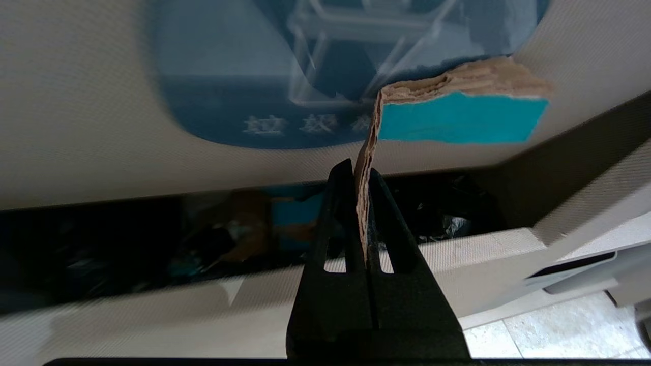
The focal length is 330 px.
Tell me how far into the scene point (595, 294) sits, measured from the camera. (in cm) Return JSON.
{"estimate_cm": 89}

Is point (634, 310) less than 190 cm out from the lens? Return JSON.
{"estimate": true}

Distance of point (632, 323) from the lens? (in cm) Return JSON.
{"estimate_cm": 85}

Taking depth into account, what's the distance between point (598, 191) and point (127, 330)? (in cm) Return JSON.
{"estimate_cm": 25}

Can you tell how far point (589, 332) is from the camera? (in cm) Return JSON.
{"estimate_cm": 81}

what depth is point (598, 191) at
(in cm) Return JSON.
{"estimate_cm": 18}

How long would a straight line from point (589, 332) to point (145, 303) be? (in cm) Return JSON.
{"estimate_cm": 104}

